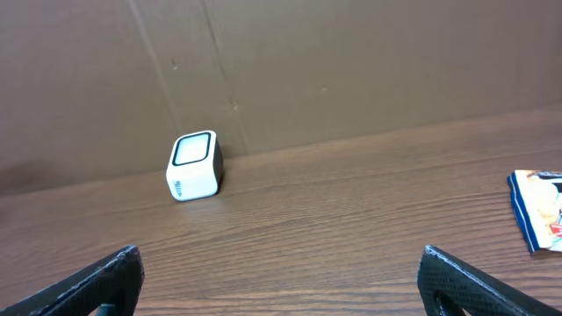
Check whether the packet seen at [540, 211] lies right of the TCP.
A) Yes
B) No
A
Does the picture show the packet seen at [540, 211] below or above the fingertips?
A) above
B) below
A
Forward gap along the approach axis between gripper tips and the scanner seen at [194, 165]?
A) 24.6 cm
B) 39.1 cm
B
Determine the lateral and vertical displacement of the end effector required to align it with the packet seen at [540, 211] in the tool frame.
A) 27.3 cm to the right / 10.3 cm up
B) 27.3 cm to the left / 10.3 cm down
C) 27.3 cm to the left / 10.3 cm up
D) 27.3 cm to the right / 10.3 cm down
D
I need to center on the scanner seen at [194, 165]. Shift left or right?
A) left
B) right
A
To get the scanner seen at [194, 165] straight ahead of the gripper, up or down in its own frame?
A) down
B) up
A
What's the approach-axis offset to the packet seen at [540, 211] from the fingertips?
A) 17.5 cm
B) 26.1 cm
A
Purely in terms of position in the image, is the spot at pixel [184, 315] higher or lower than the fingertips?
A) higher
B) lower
B
